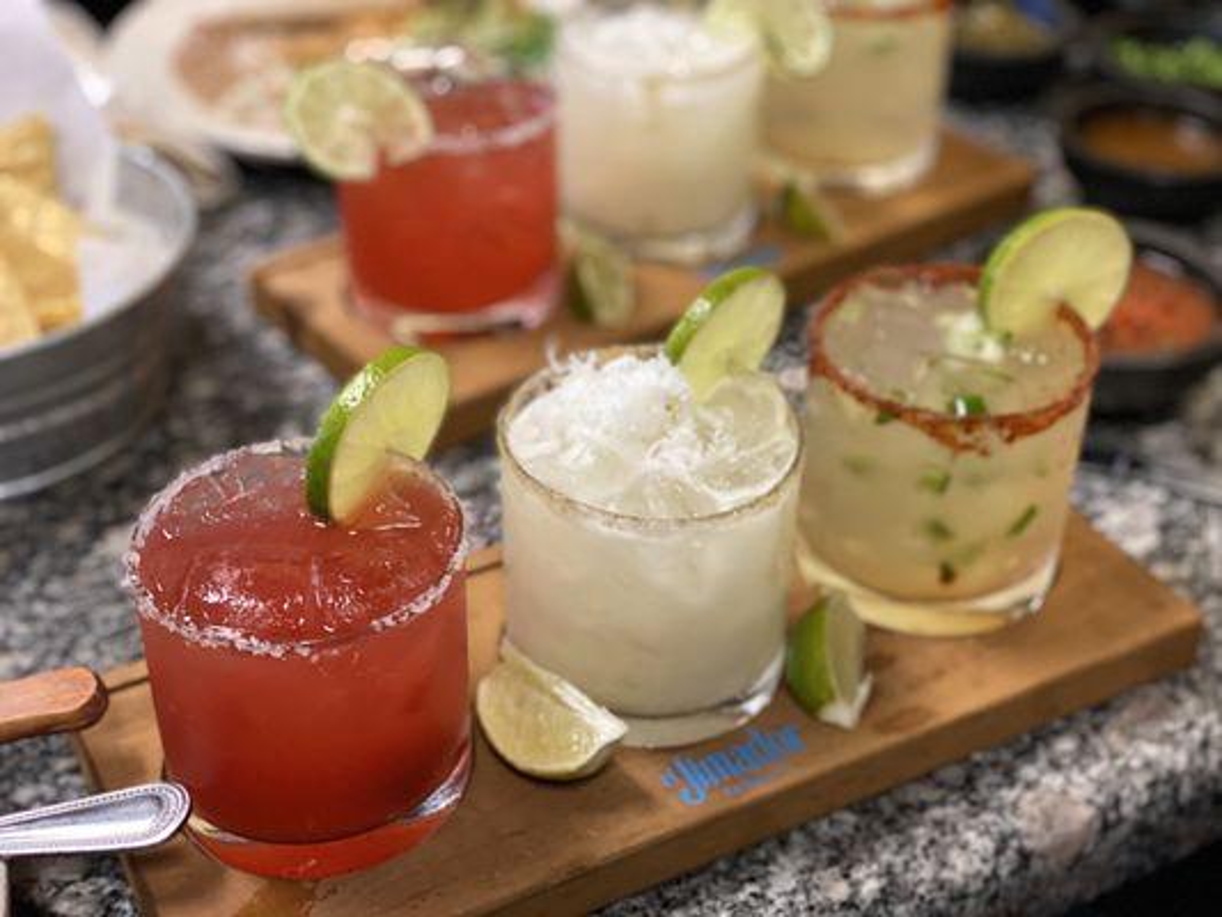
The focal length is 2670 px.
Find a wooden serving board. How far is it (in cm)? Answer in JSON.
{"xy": [663, 290], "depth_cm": 95.0}
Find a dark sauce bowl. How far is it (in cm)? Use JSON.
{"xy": [1136, 177], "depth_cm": 101.1}
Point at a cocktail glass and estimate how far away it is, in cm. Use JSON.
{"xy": [306, 663], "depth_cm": 65.7}
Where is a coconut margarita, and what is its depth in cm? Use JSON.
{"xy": [652, 537], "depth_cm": 69.3}
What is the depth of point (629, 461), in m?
0.705
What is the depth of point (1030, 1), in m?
1.196
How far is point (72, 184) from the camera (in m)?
0.932
